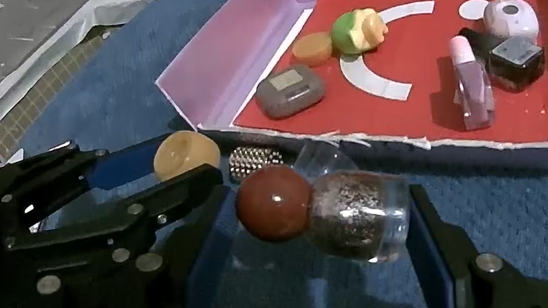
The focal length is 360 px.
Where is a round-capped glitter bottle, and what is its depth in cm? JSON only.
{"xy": [350, 213], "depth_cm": 10.5}
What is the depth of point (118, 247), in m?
0.115
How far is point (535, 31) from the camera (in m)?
0.245
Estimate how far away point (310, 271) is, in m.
0.191
